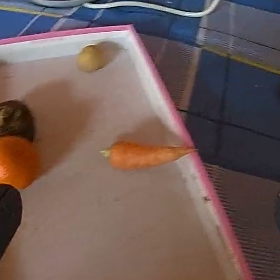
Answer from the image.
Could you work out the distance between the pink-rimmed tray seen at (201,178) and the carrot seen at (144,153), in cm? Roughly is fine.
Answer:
4 cm
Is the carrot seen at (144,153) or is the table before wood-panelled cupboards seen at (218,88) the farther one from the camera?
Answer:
the table before wood-panelled cupboards
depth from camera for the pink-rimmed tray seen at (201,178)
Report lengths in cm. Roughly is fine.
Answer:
21 cm
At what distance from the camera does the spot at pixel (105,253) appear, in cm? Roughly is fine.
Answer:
20 cm
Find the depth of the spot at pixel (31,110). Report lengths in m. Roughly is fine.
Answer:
0.27 m
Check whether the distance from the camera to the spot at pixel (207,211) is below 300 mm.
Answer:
yes
